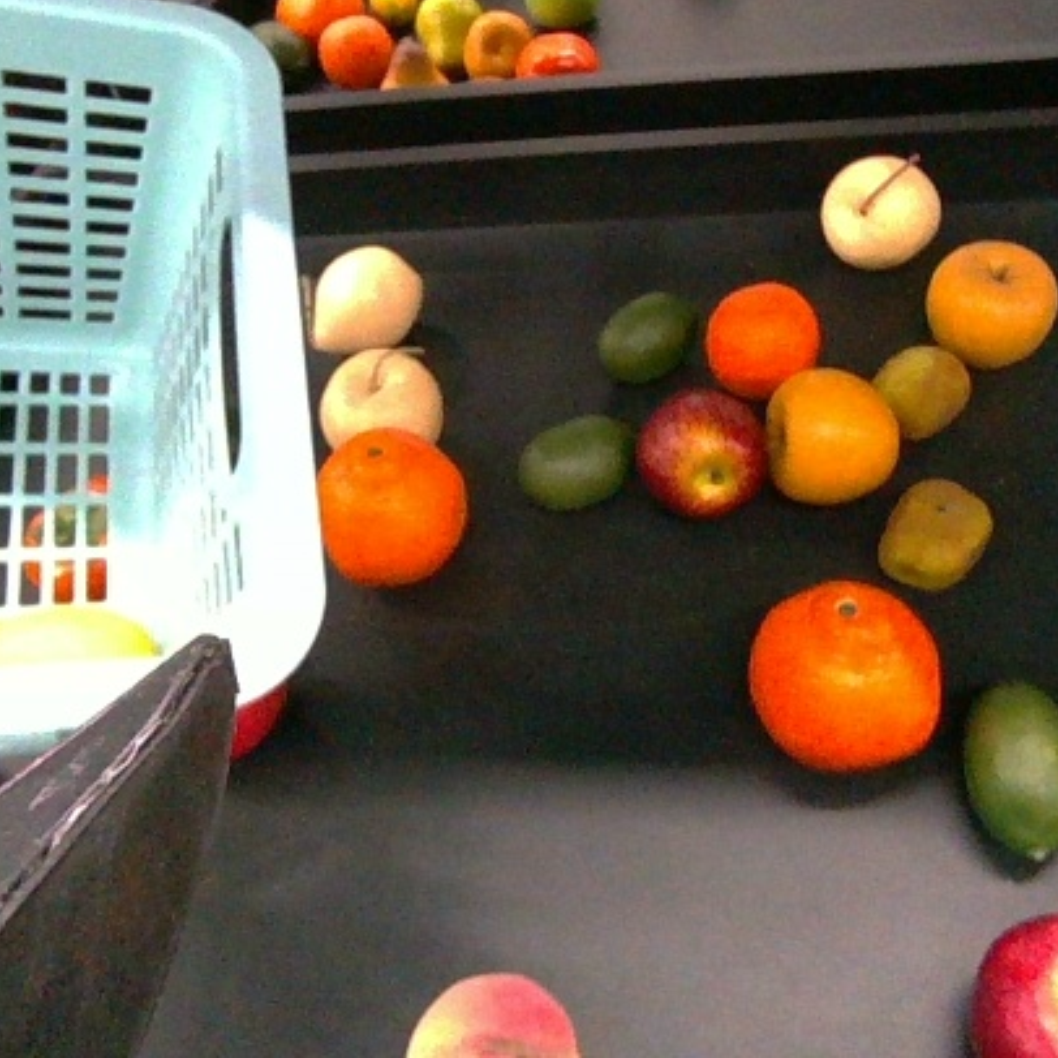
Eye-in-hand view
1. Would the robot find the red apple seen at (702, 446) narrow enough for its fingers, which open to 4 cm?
no
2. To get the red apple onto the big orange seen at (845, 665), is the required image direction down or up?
down
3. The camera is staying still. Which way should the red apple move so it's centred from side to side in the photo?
left
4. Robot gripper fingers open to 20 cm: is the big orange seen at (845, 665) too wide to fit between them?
no
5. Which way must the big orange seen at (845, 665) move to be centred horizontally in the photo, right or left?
left
